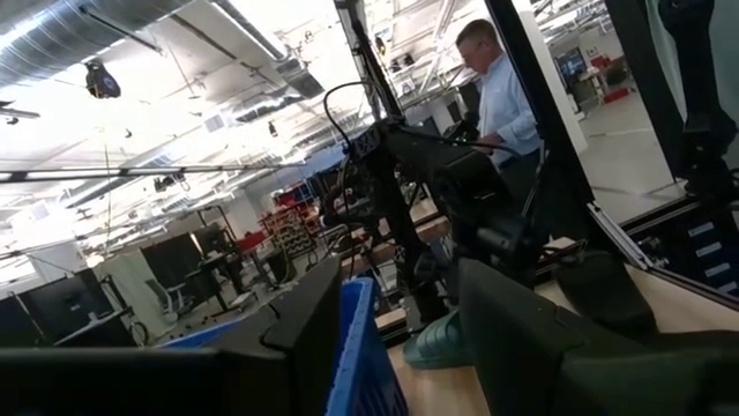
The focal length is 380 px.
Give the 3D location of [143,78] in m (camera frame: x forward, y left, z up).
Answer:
(3.963, 2.443, 1.422)

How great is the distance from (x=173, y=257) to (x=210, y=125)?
191.8 centimetres

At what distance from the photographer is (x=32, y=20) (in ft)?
7.470

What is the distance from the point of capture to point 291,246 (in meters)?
5.392

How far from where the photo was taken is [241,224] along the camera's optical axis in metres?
5.735

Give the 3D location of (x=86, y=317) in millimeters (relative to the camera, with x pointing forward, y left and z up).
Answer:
(3967, 3069, -1139)

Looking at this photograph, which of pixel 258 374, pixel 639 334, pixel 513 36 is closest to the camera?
pixel 258 374

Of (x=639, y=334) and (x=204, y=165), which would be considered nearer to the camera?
(x=639, y=334)

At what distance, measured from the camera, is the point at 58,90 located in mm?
3436

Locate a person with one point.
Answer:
[498, 80]

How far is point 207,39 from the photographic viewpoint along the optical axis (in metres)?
3.935

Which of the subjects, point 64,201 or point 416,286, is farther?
point 64,201

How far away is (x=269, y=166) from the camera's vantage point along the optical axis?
5804 mm

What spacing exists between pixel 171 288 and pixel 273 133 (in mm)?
2627

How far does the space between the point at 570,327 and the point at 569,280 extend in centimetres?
69.2

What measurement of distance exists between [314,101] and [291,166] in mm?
1079

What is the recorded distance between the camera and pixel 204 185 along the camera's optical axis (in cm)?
568.1

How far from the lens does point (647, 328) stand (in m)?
0.486
